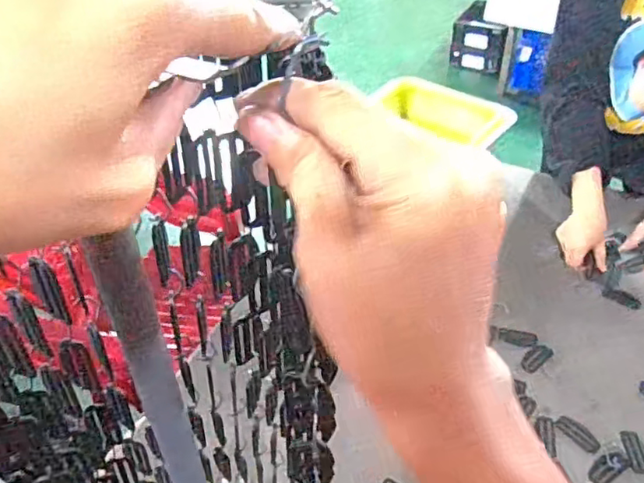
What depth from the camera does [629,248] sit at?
1.092 m

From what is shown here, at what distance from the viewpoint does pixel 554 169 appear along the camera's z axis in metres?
1.180

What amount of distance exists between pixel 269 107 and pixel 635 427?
848 millimetres

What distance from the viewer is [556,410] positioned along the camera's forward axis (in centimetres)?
86.9

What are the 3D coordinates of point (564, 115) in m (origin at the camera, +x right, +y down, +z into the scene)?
(0.454, -0.235, 1.120)

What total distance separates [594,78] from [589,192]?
0.199 metres

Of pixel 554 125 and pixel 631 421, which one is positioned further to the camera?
pixel 554 125

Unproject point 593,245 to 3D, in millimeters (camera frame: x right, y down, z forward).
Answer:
(477, 6, 1052)

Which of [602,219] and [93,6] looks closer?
[93,6]

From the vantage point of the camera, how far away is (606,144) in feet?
3.588

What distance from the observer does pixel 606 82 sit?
1.040 meters

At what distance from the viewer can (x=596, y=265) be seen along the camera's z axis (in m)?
1.074

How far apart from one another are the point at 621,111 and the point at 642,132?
0.053 m

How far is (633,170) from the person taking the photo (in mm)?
1089

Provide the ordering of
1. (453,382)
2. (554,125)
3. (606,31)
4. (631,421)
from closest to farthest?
(453,382), (631,421), (606,31), (554,125)

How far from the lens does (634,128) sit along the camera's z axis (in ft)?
3.450

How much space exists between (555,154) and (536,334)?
40.4 centimetres

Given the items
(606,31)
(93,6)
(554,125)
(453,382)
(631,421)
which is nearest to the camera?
(93,6)

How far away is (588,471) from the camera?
788 millimetres

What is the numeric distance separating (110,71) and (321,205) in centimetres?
8.6

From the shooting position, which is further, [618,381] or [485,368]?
[618,381]

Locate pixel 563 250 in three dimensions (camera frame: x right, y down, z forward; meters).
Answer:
(0.439, 0.016, 1.089)
